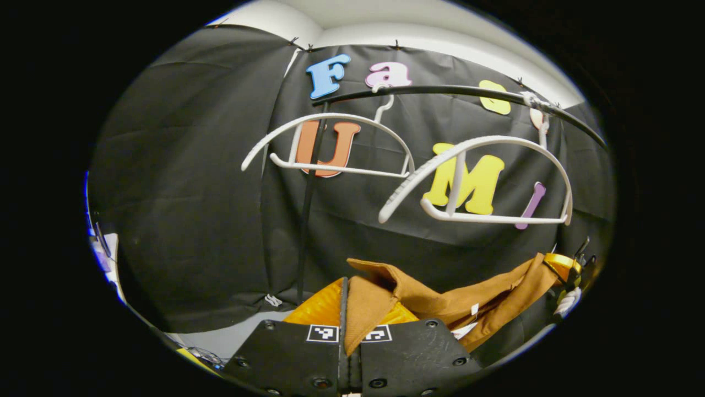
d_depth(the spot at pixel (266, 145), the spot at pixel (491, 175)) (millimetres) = 248
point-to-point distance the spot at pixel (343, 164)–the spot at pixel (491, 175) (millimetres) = 594
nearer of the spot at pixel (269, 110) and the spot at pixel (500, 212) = spot at pixel (500, 212)
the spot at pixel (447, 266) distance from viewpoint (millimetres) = 651
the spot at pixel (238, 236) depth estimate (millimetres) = 735
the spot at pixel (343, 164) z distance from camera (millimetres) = 681
